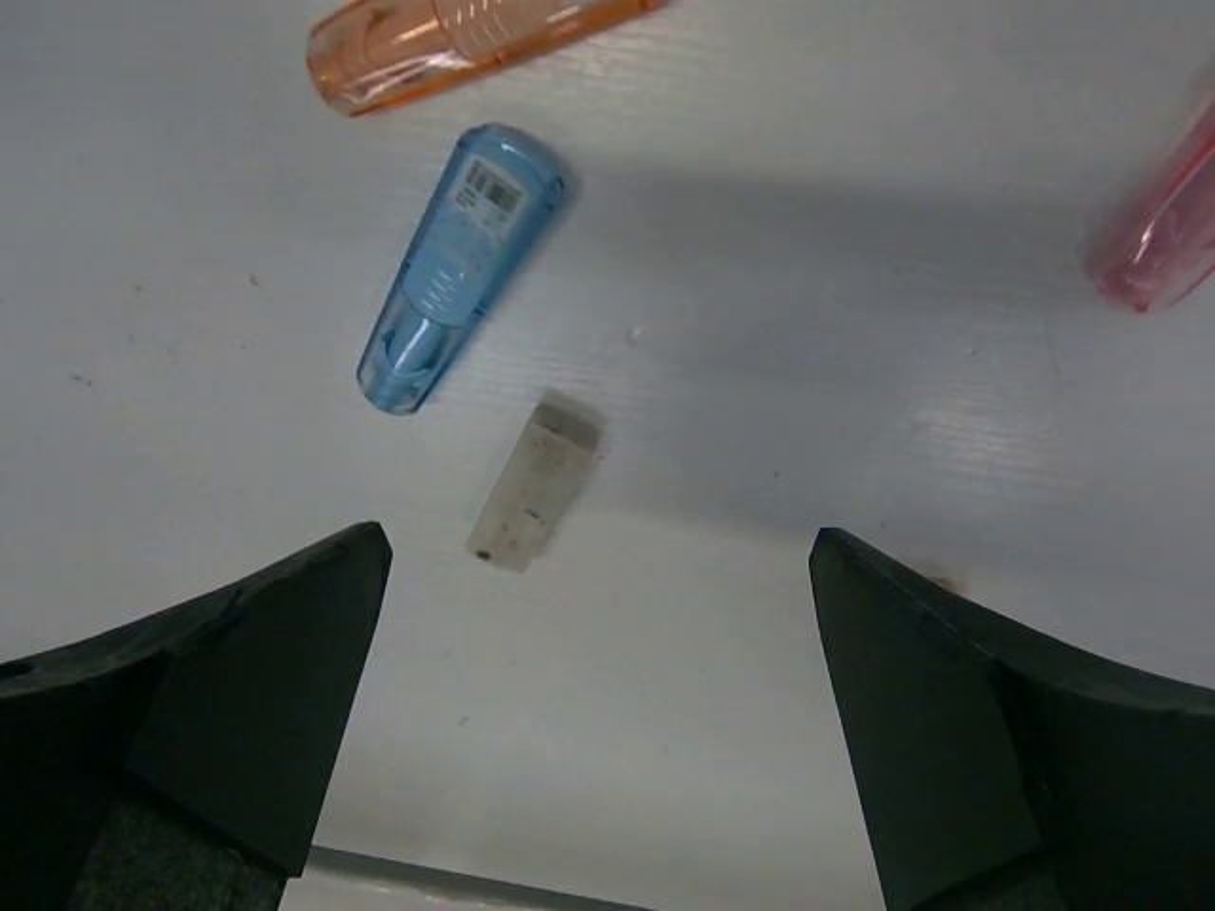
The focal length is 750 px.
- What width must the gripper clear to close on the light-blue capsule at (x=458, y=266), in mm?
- About 26mm.
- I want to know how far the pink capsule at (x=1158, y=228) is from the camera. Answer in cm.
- About 16.3cm.
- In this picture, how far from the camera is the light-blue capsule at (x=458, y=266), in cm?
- About 18.5cm.
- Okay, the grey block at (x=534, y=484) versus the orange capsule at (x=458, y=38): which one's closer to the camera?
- The orange capsule.
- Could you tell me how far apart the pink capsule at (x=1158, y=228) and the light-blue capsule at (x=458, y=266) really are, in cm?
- About 16.1cm.
